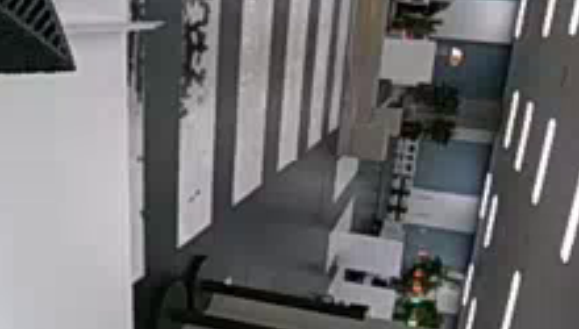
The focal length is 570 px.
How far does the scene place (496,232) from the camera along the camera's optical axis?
11426 mm

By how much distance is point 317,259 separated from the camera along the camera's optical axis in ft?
21.593

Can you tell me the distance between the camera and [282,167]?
442.1 centimetres

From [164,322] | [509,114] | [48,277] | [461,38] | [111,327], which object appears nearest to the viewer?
[48,277]

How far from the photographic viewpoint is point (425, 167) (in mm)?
15419

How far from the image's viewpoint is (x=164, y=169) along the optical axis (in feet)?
8.077

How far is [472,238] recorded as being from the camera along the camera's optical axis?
1524.1 centimetres

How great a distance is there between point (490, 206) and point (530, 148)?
3.776m

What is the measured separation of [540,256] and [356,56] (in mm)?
3490

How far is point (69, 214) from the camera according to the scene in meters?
0.567

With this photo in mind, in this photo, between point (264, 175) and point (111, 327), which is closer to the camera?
point (111, 327)

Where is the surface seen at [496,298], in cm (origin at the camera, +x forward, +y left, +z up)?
(984.3, -359.4, -235.1)

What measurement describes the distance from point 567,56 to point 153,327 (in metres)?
7.465

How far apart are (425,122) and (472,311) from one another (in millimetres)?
5151

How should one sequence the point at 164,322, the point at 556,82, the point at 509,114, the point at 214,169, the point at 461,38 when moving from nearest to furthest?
1. the point at 164,322
2. the point at 214,169
3. the point at 556,82
4. the point at 509,114
5. the point at 461,38

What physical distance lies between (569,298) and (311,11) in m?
3.862

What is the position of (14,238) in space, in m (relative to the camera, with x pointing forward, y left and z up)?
(0.493, 0.243, -0.065)

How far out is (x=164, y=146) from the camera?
7.988 feet

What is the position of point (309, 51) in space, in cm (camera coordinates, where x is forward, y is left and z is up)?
(470.6, -15.2, 90.0)

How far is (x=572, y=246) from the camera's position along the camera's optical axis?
598.6 centimetres

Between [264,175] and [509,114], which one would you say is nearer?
[264,175]

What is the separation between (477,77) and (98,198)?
15087 mm

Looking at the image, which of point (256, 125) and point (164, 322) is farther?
point (256, 125)
